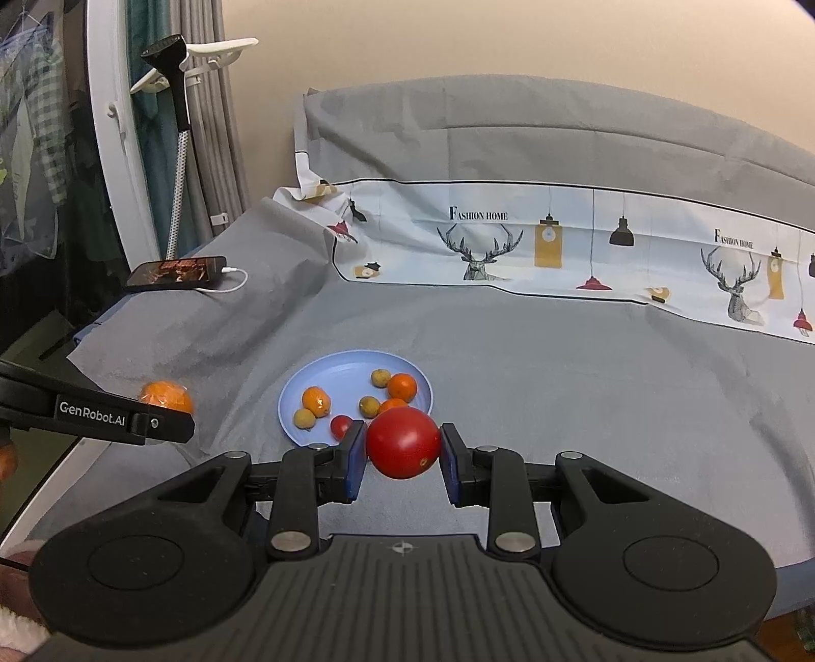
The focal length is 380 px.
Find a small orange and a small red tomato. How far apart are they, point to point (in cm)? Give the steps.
Small orange: pixel (403, 385), depth ≈ 47.1 cm
Small red tomato: pixel (403, 440), depth ≈ 12.7 cm
Gap in the image plane ≈ 2.1 cm
Depth gap = 47.1 - 12.7 = 34.4 cm
Distance = √(gap in the image plane² + depth gap²) = √(2.1² + 34.4²) = 34.5 cm
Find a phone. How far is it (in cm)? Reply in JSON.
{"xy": [191, 272], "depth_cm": 47.2}
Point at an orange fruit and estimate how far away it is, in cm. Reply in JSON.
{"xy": [315, 398], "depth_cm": 45.8}
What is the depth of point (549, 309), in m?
0.646
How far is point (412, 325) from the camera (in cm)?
63.5
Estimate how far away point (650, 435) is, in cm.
40.0
